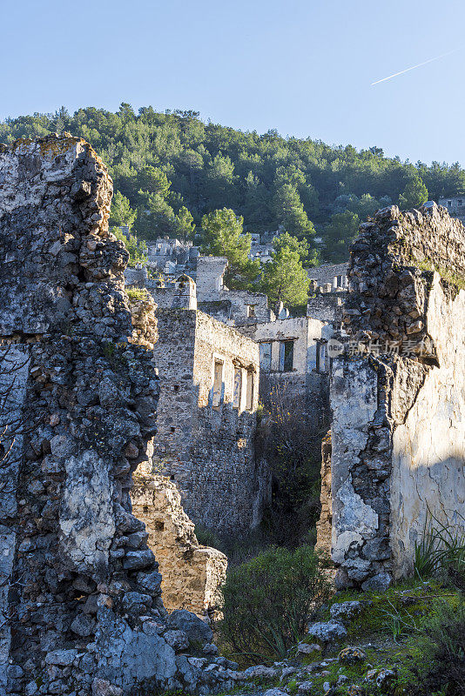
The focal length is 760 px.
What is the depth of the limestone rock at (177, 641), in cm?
558.6
